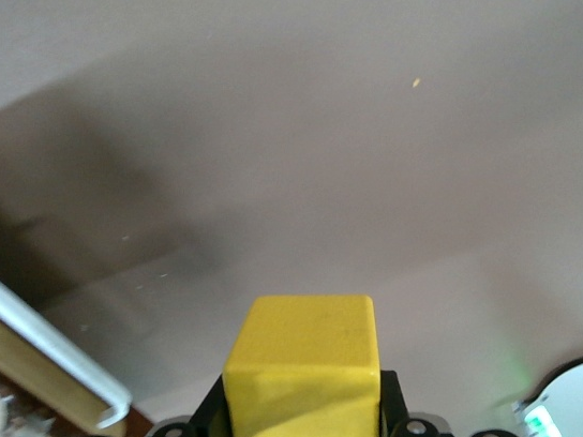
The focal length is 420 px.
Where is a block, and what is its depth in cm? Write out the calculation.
Position in the image: (303, 383)
Edges: (224, 389), (380, 389)
Size in pixels = 380 - 224 = 156 px
True size ≈ 4.9 cm
Distance = focal length * true size / size in pixels = 420 * 4.9 / 156 = 13.2 cm
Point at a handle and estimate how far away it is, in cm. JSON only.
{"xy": [64, 348], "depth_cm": 30.0}
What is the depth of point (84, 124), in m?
0.348
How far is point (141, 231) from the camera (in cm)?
40.6
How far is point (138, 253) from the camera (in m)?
0.419
